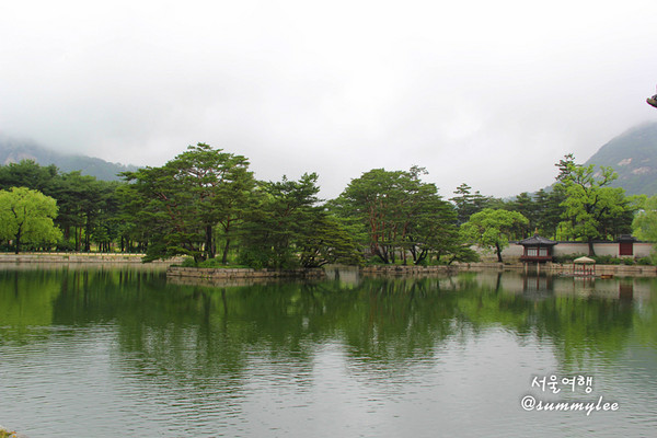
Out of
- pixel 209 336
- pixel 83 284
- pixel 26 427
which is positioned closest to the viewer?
pixel 26 427

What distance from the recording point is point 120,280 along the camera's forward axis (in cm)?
3228

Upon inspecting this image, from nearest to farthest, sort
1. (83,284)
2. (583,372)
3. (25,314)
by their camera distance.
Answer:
(583,372) < (25,314) < (83,284)

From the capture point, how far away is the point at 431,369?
1092 centimetres

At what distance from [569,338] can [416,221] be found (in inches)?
1354

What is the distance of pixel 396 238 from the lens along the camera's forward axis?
52.6 meters

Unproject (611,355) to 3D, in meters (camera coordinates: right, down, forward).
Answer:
(7.68, 3.70, 12.39)

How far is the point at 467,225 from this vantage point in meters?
62.6

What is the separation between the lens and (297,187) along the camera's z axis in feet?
121

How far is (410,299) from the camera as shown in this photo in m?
24.9

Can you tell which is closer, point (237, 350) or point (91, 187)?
point (237, 350)

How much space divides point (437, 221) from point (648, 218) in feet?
65.8

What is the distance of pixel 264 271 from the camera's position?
36.2 m

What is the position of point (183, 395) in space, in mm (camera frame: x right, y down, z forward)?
(-2768, 3374, 8711)

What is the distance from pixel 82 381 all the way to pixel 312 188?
28.2m

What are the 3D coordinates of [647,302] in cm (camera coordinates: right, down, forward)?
(1661, 436, 2377)

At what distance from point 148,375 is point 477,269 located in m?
52.6

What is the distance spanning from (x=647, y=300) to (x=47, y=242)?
60897 mm

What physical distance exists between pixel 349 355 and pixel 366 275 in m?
33.1

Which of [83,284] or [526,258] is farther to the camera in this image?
[526,258]

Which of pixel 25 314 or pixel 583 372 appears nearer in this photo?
pixel 583 372

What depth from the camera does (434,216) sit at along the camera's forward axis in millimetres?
49031

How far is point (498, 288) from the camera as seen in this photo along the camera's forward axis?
32.1 metres
